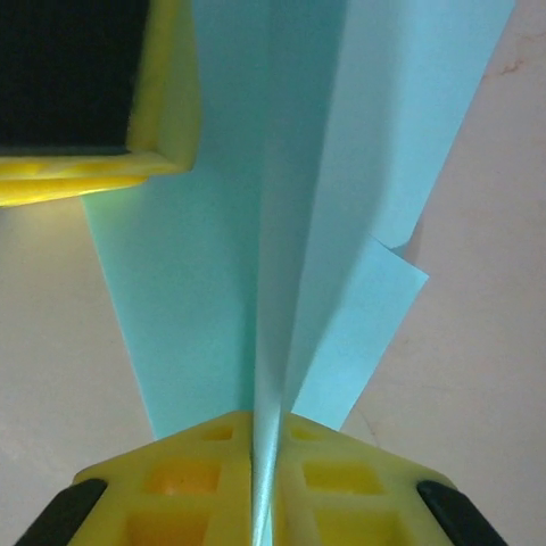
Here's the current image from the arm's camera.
In the eye-in-hand camera, the up/down gap between the gripper's aim and the folded paper plane at (213, 296) is 1.9 cm up.
Relative to the gripper, the folded paper plane at (213, 296) is on the left.
The distance from the camera to the folded paper plane at (213, 296) is 10.8 cm.
